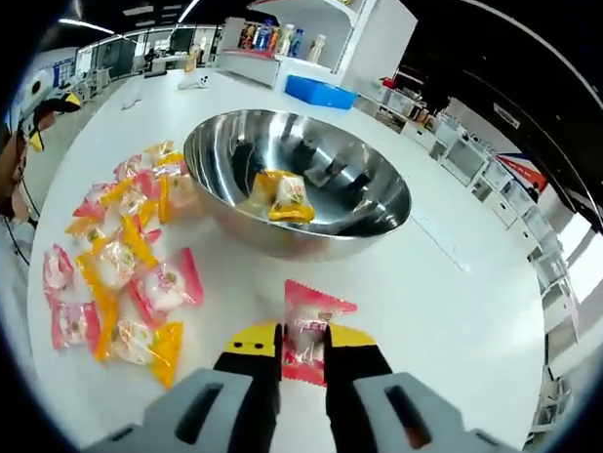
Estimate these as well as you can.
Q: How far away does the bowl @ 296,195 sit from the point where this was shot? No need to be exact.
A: 0.23 metres or so.
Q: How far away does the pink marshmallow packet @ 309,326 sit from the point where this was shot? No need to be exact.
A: 0.10 metres or so.
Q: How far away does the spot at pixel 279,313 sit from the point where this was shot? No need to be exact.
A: 0.16 metres or so.
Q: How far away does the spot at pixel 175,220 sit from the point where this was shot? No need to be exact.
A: 0.18 metres or so.
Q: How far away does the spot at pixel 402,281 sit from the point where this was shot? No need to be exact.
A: 0.21 metres or so.
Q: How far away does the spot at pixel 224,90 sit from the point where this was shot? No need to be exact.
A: 0.60 metres or so.
